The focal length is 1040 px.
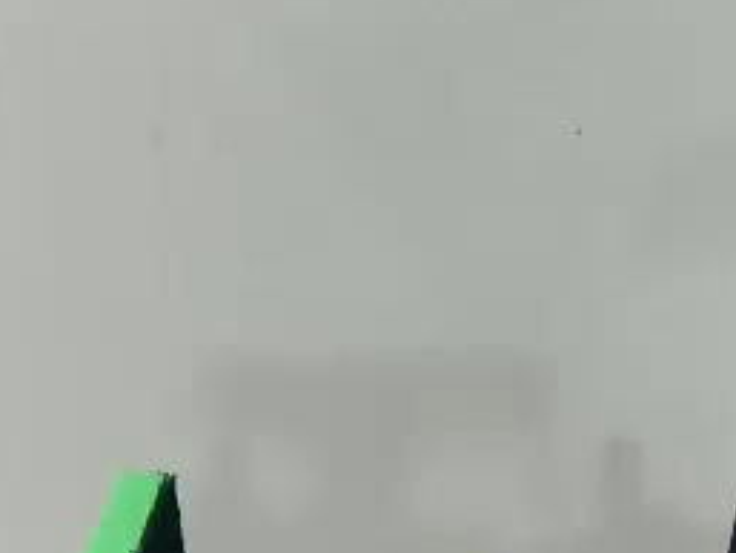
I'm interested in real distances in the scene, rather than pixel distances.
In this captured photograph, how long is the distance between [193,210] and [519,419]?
0.096 meters

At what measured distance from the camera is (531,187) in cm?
24.5

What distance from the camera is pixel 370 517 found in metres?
0.248

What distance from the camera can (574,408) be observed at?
24.0 centimetres

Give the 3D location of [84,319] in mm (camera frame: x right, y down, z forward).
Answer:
(-74, 12, 265)

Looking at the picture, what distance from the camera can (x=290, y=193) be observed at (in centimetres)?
25.6

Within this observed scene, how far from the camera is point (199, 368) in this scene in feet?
0.847

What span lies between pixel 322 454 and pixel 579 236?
0.265 ft

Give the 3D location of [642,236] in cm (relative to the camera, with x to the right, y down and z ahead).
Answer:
(6.5, -0.8, 23.9)

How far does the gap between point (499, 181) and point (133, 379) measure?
105mm

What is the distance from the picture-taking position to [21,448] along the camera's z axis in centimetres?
26.7

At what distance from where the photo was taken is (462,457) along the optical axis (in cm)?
24.4

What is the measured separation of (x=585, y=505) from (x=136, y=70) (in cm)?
15.9

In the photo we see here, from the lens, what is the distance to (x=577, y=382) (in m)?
0.240

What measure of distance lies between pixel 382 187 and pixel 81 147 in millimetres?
82

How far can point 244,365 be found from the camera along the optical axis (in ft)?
0.839

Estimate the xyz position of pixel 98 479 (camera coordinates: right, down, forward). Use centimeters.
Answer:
(-6.9, 5.4, 26.2)

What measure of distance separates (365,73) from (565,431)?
10.0 centimetres
